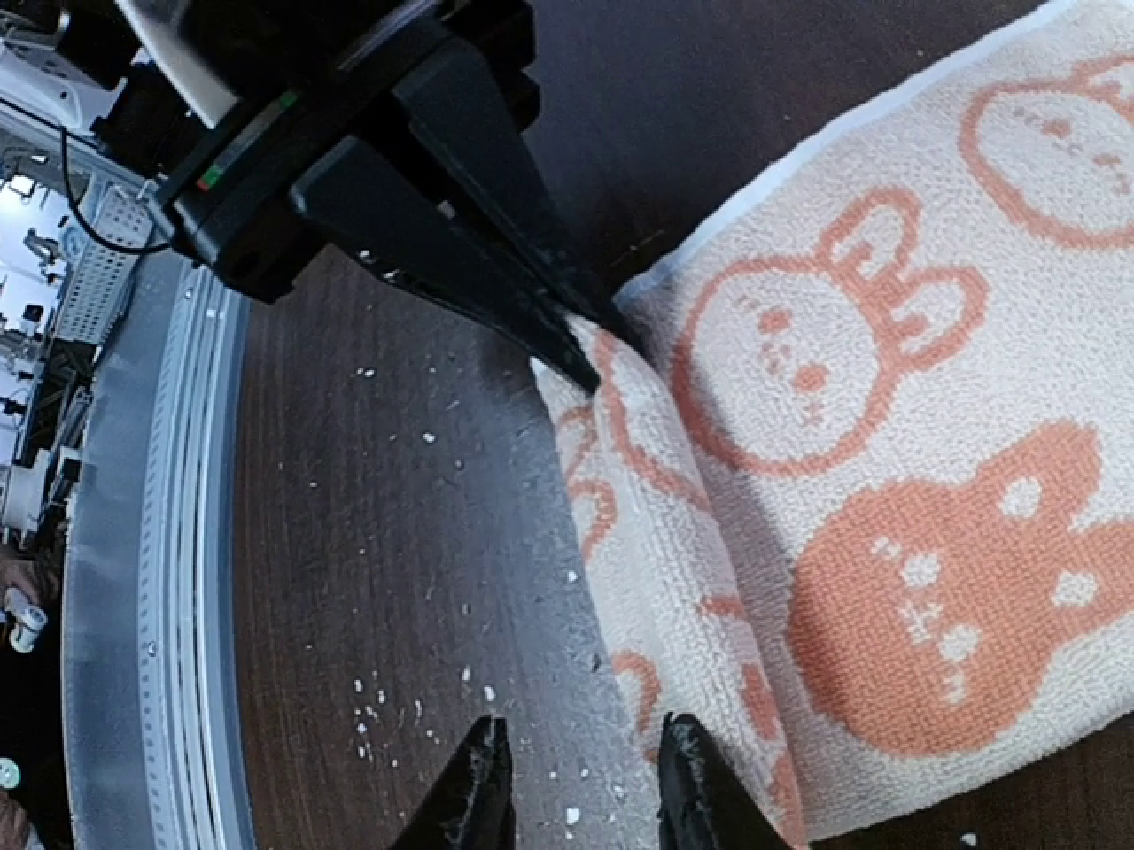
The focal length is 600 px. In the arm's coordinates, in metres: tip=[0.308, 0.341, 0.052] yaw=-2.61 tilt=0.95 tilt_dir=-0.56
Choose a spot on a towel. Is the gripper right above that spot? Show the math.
Towel: at (853, 479)
Where the gripper would land: (615, 735)
Offset right in the picture ≈ 0.046 m
Offset up in the picture ≈ 0.044 m
Picture right, in the arm's axes = (cos(yaw), sin(yaw)) = (cos(-2.61), sin(-2.61)) = (-0.862, -0.507)
Picture up, in the arm's axes = (-sin(yaw), cos(yaw)) = (0.507, -0.862)
Move = offset right · picture right + offset up · picture up = 0.046 · (-0.862, -0.507) + 0.044 · (0.507, -0.862) = (-0.017, -0.061) m
Goal = tip + move = (0.308, 0.341) + (-0.017, -0.061) = (0.291, 0.280) m
Distance to move = √((-0.017)² + (-0.061)²) = 0.063 m
Lined up (within 0.02 m)? 0.063 ≥ 0.02, so no
